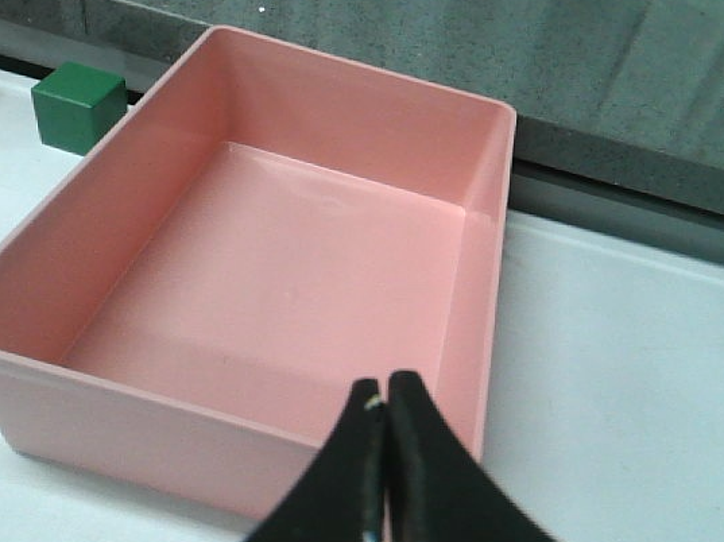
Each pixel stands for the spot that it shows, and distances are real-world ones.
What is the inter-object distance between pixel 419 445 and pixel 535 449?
34.7 cm

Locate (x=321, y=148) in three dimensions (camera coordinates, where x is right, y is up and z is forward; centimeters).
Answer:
(-3.4, 10.1, 54.8)

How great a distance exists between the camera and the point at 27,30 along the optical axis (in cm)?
55.4

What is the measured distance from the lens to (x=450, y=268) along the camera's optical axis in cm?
50.2

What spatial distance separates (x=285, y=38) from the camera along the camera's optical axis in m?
0.517

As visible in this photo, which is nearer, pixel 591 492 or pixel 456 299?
pixel 591 492

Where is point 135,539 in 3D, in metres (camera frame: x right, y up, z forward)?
(-0.110, -0.131, 0.335)

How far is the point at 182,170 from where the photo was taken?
0.495 m

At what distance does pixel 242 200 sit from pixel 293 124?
79 mm

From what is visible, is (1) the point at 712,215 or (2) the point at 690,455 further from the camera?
(1) the point at 712,215

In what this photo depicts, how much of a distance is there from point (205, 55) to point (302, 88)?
0.075 m

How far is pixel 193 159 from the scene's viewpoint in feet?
1.672

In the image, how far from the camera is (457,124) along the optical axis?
50.7 centimetres

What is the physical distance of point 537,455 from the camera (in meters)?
0.408

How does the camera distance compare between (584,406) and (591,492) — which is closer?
(591,492)

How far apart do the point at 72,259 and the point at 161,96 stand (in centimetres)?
12.4

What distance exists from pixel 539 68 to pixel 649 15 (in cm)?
23.1

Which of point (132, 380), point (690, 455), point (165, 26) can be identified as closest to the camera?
point (132, 380)

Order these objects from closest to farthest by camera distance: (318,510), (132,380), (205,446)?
1. (318,510)
2. (205,446)
3. (132,380)

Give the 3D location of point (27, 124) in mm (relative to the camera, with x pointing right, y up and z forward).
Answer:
(-268, 118, 540)

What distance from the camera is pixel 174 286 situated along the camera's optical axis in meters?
0.442

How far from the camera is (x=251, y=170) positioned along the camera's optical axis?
54.1cm

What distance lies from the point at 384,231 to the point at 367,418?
425 mm
